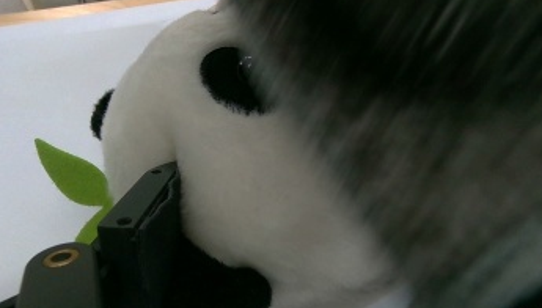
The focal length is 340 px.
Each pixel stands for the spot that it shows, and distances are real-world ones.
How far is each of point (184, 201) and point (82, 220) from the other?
0.109m

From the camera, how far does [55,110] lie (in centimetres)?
21.7

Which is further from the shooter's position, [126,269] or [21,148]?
[21,148]

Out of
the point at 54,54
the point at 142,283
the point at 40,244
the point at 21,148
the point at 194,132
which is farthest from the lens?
the point at 54,54

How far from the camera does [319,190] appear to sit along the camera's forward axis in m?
0.075

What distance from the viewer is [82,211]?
0.169 metres

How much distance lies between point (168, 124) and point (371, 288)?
0.066m

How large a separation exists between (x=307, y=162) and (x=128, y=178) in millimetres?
59

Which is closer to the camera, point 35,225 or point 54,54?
point 35,225

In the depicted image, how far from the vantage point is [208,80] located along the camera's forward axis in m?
0.085

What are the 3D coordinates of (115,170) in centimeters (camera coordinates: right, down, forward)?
(-4.9, 0.5, 10.7)

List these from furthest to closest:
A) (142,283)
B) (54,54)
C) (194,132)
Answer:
(54,54), (194,132), (142,283)

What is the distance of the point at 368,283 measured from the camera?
81mm

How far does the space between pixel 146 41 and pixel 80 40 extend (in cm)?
5.0

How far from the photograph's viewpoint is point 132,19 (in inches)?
12.25

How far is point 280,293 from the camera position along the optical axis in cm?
8.5

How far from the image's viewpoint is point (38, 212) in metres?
0.166

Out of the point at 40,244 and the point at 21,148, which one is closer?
the point at 40,244

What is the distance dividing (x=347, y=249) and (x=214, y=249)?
1.30 inches

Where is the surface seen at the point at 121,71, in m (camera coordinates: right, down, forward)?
(-0.111, -0.061, 0.255)

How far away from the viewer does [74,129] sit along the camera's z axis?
8.19 inches

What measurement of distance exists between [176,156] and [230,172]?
1.9cm

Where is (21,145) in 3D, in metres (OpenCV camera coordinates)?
(-0.143, -0.005, 0.193)
